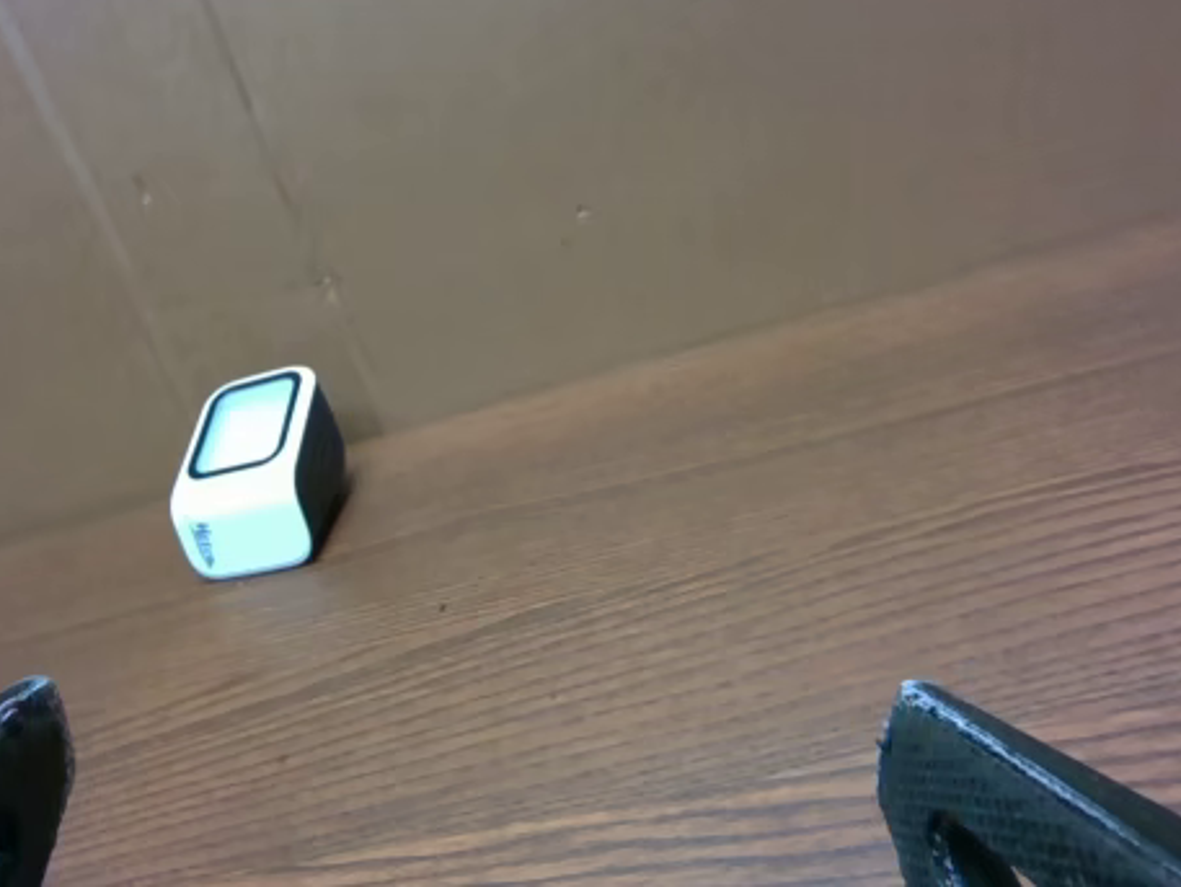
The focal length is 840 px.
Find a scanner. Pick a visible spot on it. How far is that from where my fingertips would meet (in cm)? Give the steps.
Where the fingertips would meet: pixel (468, 725), depth: about 9.5 cm
Scanner: pixel (254, 477), depth: about 51.9 cm
Ahead = object depth - fingertip depth = 51.9 - 9.5 = 42.4 cm
Right of the fingertips: about -13.3 cm
Down from the fingertips: about 0.2 cm
Distance = sqrt(ahead^2 + right^2 + down^2) = sqrt(42.4^2 + (-13.3)^2 + 0.2^2) = 44.4 cm
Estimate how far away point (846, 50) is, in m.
0.535
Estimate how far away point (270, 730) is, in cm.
39.8
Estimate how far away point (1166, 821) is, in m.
0.063
